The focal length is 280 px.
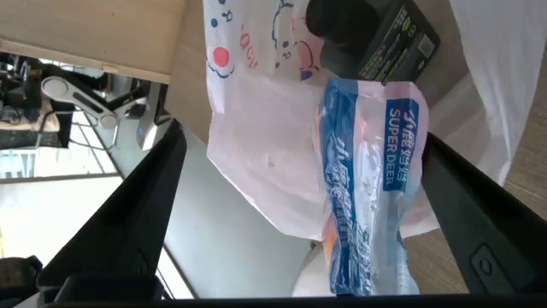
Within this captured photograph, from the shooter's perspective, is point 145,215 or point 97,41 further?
point 97,41

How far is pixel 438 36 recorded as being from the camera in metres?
0.219

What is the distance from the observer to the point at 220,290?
5.484 ft

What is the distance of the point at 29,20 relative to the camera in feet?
1.312

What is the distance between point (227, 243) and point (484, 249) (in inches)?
65.68

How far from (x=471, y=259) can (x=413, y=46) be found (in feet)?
0.568

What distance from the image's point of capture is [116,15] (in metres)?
0.461

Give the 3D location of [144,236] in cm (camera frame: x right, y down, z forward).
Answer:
(-3.9, 2.5, 8.5)

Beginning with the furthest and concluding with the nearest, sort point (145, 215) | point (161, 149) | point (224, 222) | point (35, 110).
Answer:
1. point (224, 222)
2. point (35, 110)
3. point (161, 149)
4. point (145, 215)

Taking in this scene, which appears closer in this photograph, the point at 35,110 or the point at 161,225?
the point at 161,225

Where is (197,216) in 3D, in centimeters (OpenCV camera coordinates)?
(-50.6, 42.3, 185.8)

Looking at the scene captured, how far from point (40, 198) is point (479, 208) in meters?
2.968

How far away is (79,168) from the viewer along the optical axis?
9.020 ft

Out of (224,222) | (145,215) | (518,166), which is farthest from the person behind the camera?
(224,222)

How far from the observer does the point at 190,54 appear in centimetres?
48.1

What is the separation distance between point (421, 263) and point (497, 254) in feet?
0.603

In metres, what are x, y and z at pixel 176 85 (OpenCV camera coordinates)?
(-0.176, -0.124, 0.510)

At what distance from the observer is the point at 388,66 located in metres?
0.206

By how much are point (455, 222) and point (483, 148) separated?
0.496 ft

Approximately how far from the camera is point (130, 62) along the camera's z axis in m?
0.515

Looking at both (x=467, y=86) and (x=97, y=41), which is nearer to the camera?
(x=467, y=86)

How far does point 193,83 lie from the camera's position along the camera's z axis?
1.544 feet

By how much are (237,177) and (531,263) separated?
0.578 ft
